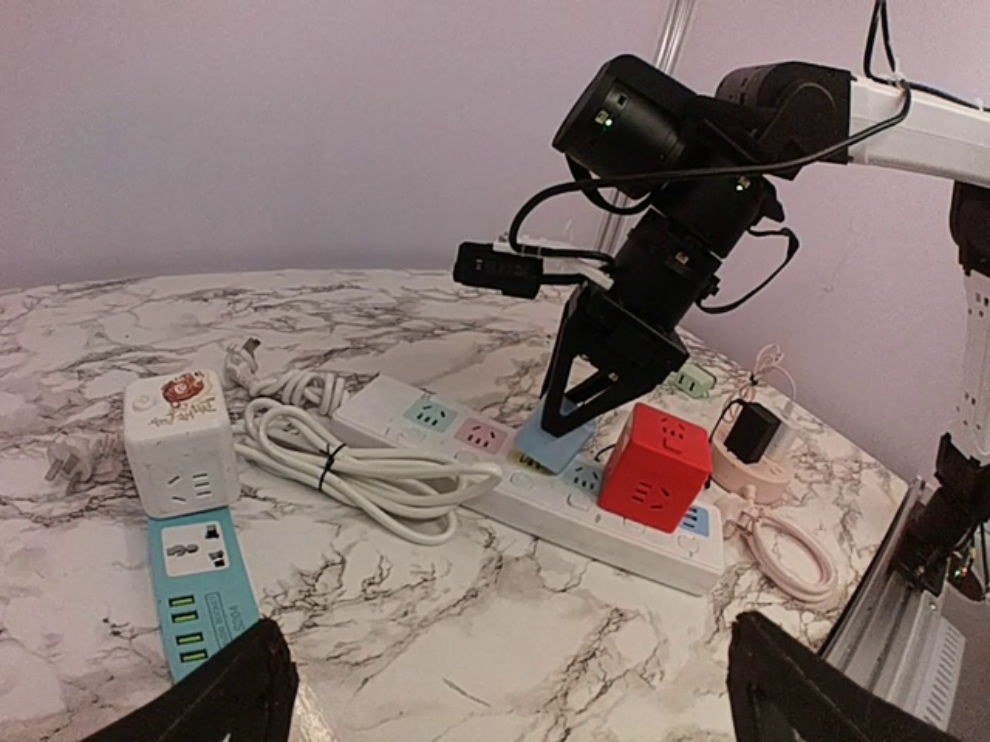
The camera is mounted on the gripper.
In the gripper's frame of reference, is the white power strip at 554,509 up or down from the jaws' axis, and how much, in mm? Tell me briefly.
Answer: Go 132 millimeters down.
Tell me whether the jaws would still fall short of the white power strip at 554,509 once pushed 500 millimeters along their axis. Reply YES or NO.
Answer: NO
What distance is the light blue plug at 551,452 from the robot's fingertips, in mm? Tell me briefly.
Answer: I estimate 265 millimeters.
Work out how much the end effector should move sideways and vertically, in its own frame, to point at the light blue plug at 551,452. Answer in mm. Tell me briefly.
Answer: Move the gripper 30 millimeters right and 105 millimeters down.
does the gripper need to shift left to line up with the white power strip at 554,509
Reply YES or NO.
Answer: NO
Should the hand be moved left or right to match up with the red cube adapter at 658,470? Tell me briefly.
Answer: Easy: right.
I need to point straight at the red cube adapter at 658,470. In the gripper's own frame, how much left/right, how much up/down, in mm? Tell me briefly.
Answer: Go 98 millimeters right and 101 millimeters down.
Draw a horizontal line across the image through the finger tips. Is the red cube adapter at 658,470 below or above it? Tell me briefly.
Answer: The red cube adapter at 658,470 appears above the finger tips in the image.
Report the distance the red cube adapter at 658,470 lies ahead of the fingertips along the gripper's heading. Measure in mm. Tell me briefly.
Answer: 210 millimeters along the approach axis.
